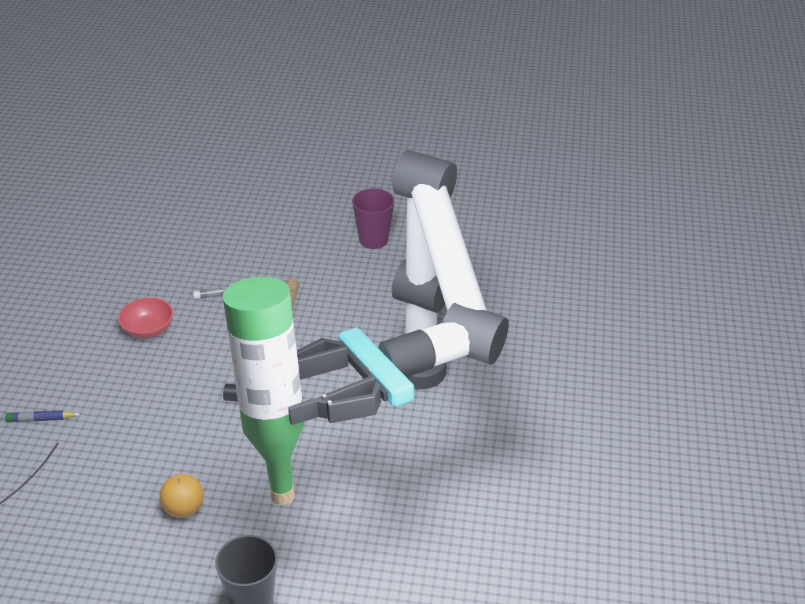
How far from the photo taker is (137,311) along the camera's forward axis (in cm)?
195.0

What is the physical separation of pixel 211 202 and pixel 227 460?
66.0cm

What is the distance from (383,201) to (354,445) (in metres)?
0.537

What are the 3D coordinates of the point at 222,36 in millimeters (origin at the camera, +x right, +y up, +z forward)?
(-422, 623, 2712)

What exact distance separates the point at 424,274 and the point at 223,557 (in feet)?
1.639

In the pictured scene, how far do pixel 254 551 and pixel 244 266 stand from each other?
0.685 metres

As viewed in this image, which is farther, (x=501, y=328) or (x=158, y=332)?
(x=158, y=332)

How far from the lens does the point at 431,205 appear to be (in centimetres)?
156.7

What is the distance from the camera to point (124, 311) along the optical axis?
1931 millimetres

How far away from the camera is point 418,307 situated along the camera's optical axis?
68.47 inches

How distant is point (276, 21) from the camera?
9.089ft

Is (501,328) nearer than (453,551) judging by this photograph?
Yes

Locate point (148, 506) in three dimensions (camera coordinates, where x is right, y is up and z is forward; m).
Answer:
(-0.364, -0.292, 1.652)

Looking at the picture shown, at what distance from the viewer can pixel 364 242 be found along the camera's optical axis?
209.9cm

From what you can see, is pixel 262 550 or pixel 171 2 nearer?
pixel 262 550

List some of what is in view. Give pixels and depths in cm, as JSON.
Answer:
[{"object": "marker", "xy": [38, 416], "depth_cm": 176.7}, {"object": "bottle", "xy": [266, 373], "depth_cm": 132.6}]

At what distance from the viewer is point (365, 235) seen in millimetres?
2084

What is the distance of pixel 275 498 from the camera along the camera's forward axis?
145.3cm
